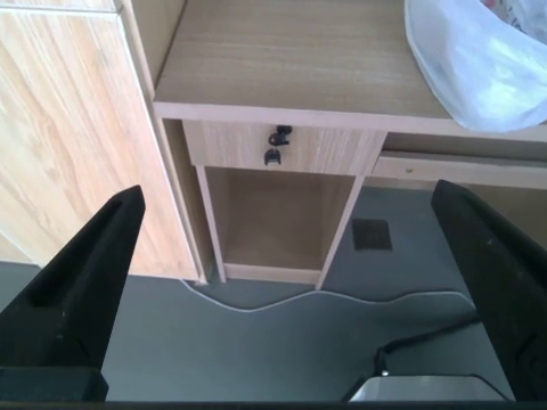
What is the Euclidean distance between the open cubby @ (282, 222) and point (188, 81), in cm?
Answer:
Approximately 63.5 cm.
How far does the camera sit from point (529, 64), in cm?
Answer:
Approximately 41.2 cm.
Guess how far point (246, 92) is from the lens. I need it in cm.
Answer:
Approximately 51.0 cm.
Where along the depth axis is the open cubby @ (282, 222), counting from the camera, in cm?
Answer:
Approximately 109.9 cm.
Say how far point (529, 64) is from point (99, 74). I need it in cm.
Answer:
Approximately 48.9 cm.
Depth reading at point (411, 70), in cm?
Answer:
Approximately 55.5 cm.
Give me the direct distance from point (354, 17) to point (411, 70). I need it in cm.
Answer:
Approximately 14.8 cm.
